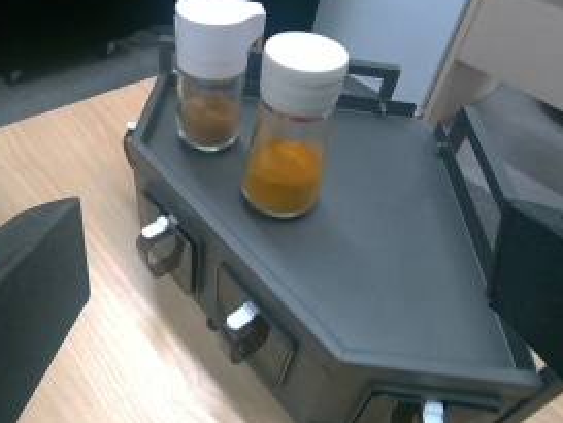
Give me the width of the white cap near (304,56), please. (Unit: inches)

2.3

